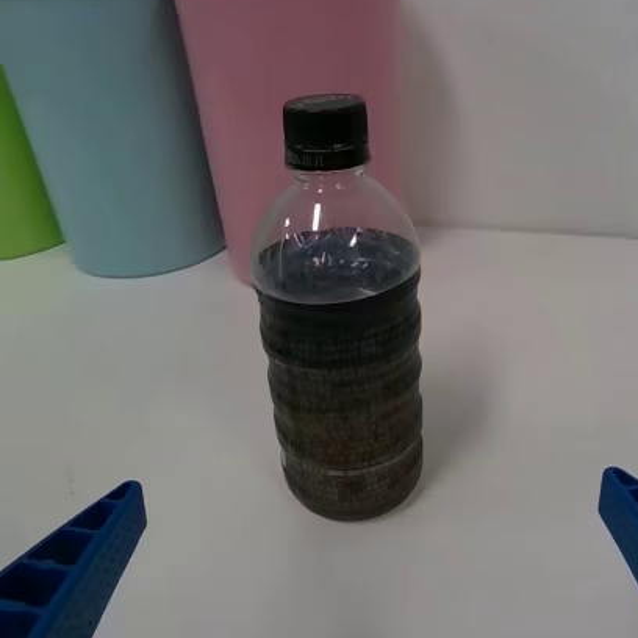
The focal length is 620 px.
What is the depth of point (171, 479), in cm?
31.3
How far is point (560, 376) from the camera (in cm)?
36.9
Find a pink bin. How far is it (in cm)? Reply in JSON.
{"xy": [311, 78], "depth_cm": 39.3}
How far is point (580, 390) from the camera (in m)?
0.356
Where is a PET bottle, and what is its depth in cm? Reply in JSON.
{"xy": [338, 329], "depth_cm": 23.0}
